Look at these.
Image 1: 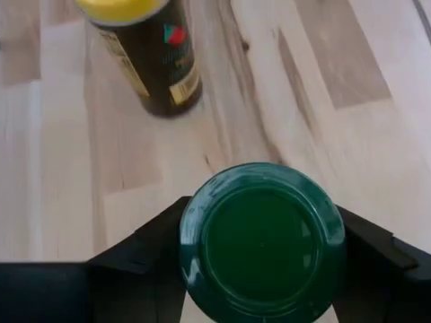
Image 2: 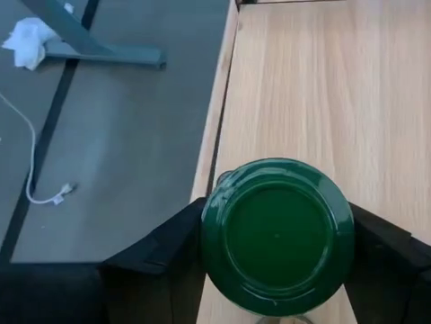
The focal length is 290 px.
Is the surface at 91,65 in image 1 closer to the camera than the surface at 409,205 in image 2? No
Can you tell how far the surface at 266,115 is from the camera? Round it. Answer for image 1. Around 0.22 m
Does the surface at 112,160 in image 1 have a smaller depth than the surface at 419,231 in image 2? No
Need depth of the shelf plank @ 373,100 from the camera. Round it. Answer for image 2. Around 0.20 m
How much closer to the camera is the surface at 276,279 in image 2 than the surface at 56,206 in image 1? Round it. 0.13 m
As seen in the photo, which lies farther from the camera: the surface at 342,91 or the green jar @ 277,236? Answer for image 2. The surface at 342,91
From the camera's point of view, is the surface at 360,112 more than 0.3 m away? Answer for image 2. No
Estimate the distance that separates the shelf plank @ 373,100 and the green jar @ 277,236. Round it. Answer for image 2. Around 0.17 m
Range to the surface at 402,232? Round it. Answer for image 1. Around 0.18 m
